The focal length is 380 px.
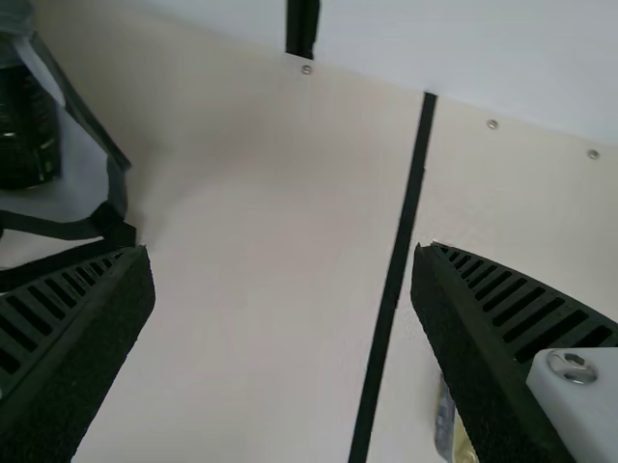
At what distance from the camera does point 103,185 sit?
15.21 inches

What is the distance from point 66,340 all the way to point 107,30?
0.555 metres

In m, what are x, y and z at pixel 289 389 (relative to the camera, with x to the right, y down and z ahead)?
(-0.021, 0.159, 0.381)

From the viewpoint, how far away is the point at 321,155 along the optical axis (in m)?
0.464

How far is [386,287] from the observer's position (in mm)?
421

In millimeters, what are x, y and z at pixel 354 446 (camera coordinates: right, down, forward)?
(44, 212, 370)

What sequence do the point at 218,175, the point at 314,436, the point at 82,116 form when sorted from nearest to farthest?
the point at 82,116, the point at 314,436, the point at 218,175

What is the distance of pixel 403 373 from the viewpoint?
395 mm

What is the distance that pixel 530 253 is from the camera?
44.9 cm

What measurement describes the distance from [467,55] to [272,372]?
41.7cm

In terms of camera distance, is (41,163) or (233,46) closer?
(41,163)

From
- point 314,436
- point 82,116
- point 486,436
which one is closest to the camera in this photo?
point 486,436

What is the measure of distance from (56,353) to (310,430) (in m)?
0.350

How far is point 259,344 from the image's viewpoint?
391 mm

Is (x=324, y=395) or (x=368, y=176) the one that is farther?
(x=368, y=176)

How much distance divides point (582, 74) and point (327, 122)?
293mm

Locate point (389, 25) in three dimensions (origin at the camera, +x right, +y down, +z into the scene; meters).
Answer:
(0.091, -0.234, 0.428)

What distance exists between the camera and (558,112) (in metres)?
0.479

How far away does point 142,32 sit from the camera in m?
0.499

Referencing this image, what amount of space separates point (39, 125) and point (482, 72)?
1.617 ft

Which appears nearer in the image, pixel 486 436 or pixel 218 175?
pixel 486 436

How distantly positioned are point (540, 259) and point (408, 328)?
0.609 feet

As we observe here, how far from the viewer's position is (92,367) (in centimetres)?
8.0
